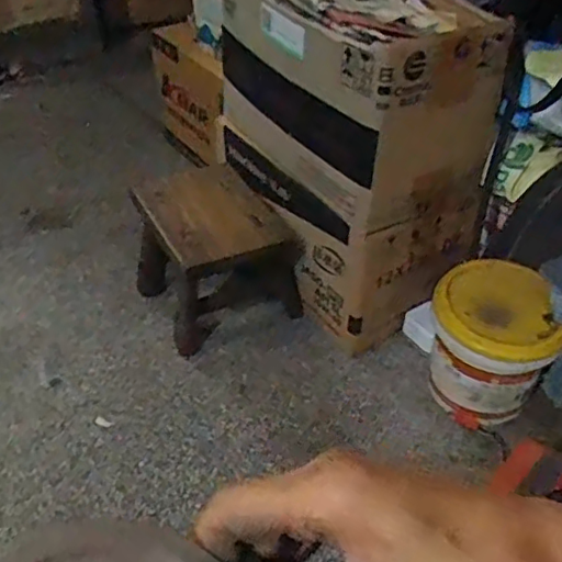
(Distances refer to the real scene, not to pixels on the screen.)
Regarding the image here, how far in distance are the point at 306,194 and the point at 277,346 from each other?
0.833 feet

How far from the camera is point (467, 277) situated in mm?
881

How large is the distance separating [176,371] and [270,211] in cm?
29.5

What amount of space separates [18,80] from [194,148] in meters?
0.657

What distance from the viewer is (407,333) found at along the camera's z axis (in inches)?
40.74

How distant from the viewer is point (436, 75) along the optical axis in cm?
77.2

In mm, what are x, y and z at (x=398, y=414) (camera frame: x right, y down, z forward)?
(174, 196, 939)

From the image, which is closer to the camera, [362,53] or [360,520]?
[360,520]

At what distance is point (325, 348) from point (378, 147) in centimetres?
35.1

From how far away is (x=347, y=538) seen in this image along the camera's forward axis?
20.3cm

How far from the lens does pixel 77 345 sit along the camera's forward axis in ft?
3.446

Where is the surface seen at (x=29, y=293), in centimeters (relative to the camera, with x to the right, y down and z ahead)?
(-45.3, 2.3, 116.0)

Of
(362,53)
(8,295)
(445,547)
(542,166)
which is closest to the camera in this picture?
(445,547)

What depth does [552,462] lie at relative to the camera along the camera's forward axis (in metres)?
0.656

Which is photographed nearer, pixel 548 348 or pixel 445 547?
pixel 445 547

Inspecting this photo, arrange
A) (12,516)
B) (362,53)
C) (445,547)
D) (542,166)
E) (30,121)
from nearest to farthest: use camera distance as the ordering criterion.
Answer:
(445,547), (362,53), (12,516), (542,166), (30,121)

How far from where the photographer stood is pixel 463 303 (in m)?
0.850

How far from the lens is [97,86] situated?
6.163 feet

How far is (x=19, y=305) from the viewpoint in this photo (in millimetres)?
1131

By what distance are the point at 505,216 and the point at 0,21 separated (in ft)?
4.694

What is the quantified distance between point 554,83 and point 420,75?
8.36 inches

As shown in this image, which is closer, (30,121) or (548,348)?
(548,348)

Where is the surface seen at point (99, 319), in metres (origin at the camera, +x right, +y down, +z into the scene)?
(-0.311, 0.067, 1.104)
